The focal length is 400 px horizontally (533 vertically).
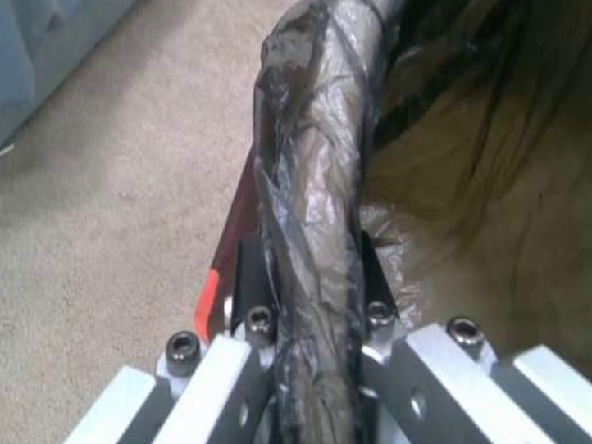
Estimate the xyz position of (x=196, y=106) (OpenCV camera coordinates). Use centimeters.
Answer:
(-14.2, -12.3, 56.4)

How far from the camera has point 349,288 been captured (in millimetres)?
102

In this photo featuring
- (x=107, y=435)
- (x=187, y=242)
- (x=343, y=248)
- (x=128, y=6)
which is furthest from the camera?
(x=128, y=6)

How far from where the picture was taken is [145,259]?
434 mm

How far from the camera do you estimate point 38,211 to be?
1.383 ft

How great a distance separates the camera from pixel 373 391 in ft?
0.334

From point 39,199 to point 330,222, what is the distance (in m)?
0.437

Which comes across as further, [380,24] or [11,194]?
[11,194]

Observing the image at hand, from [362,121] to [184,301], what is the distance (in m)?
0.346

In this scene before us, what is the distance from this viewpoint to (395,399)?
0.096 metres

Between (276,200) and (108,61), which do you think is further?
(108,61)

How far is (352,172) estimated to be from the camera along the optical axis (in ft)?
0.367

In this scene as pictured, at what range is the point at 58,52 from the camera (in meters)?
0.479

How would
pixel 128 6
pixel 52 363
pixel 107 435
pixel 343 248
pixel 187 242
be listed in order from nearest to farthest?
pixel 107 435 < pixel 343 248 < pixel 52 363 < pixel 187 242 < pixel 128 6

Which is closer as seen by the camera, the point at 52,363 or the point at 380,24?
the point at 380,24

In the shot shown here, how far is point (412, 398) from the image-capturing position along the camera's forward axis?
9.0 cm

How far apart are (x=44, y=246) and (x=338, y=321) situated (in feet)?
1.374

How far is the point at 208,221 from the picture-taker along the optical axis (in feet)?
1.571

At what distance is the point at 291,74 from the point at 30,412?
0.340 meters

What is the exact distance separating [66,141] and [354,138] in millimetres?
464

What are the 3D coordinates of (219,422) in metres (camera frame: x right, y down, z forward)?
(-0.015, 0.029, 0.078)

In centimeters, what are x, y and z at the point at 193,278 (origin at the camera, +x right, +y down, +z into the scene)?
(-11.3, 4.7, 43.7)
